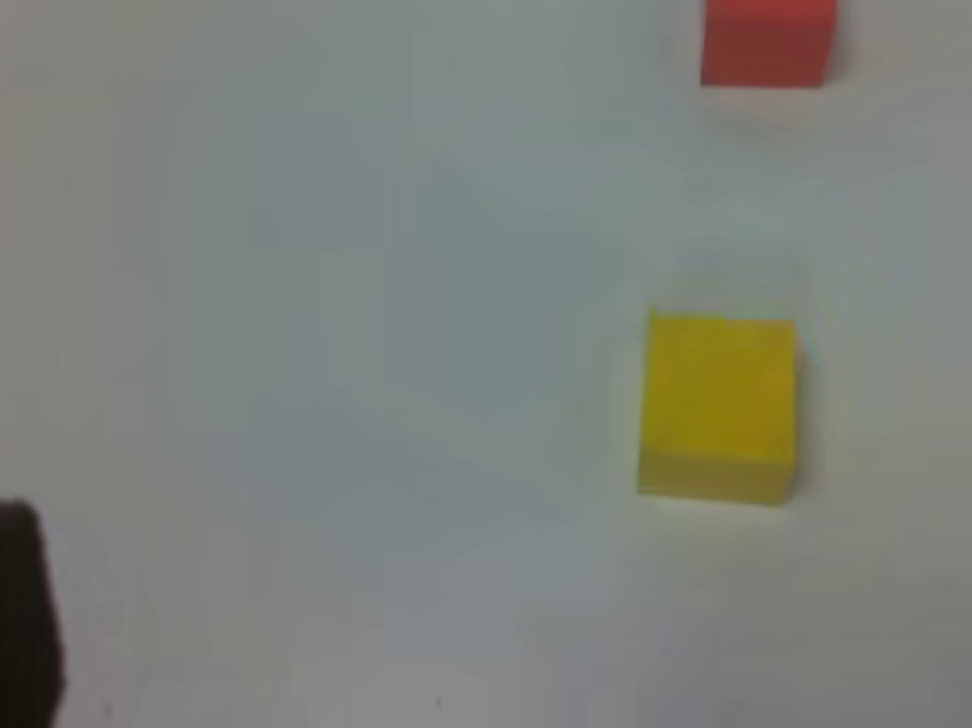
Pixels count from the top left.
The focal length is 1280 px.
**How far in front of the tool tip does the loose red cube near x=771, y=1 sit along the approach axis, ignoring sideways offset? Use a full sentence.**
Along where the gripper points, the separation between its tips and the loose red cube near x=771, y=1 is 304 mm.

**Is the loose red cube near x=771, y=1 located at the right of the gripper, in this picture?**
yes

